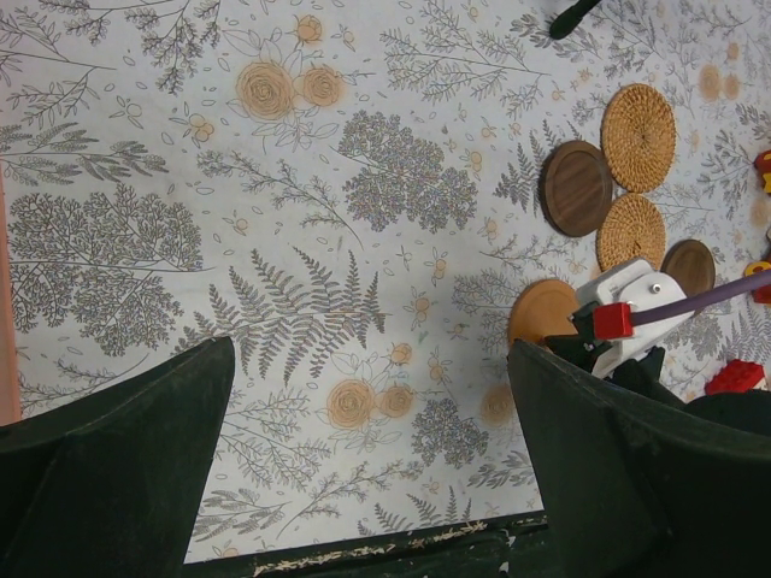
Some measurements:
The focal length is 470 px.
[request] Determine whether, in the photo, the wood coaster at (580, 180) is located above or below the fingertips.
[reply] above
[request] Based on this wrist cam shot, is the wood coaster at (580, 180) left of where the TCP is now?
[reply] no
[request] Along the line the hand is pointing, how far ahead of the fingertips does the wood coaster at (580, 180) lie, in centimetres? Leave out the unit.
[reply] 28.4
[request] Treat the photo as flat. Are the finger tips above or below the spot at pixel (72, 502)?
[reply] above
